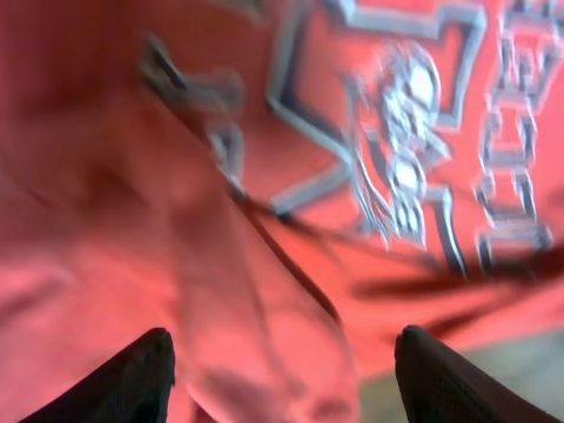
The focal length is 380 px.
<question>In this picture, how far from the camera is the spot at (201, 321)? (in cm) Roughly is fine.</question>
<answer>17 cm</answer>
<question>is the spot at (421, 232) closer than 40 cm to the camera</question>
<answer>yep</answer>
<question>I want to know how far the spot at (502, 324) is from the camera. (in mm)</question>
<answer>233 mm</answer>
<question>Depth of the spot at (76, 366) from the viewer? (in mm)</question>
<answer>155 mm</answer>
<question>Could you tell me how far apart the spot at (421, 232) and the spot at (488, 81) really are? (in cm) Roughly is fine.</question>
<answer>9 cm</answer>
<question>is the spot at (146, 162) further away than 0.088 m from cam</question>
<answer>yep</answer>
